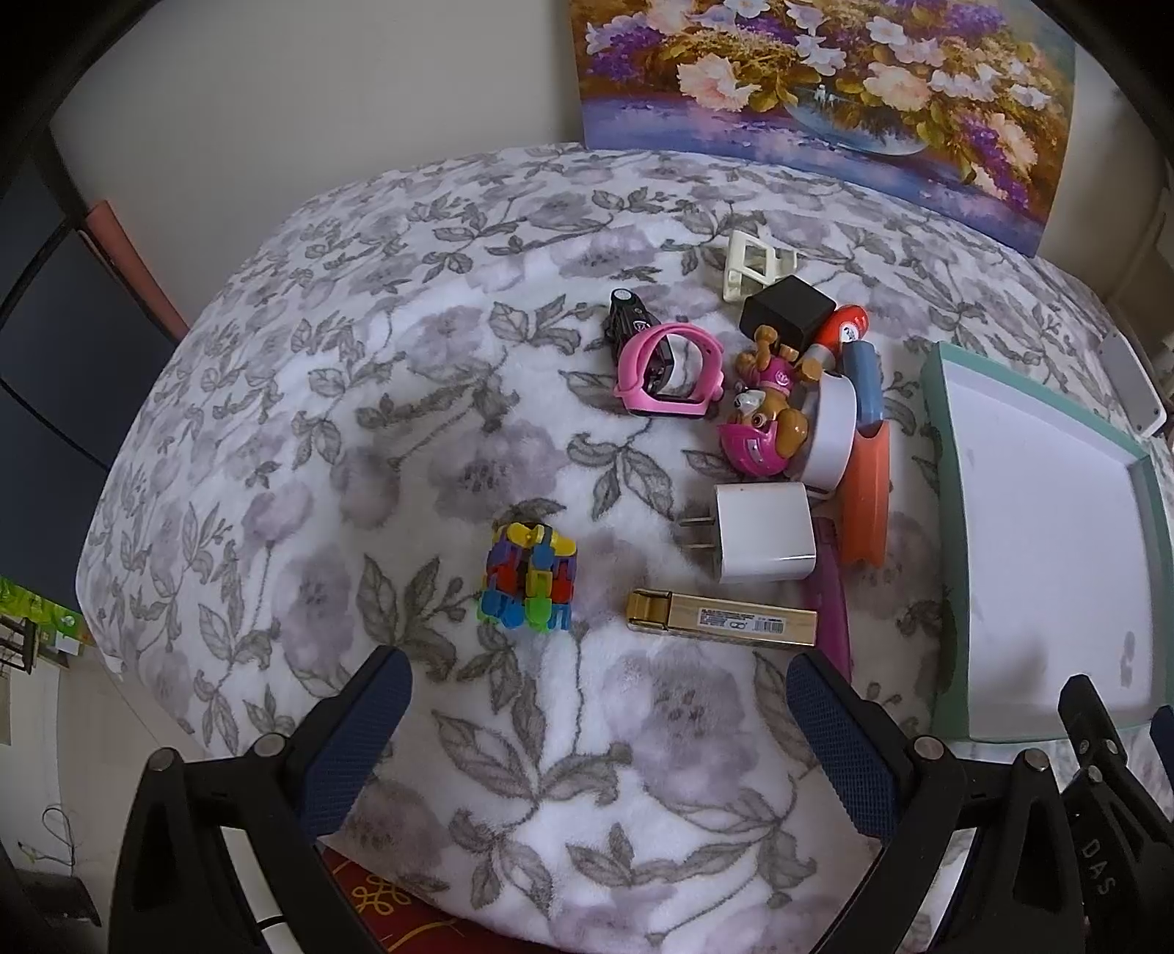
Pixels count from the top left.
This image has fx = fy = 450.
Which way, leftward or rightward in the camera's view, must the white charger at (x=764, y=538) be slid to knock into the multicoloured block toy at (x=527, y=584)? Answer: Leftward
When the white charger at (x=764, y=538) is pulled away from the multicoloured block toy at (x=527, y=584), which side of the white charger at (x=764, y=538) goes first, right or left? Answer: Right
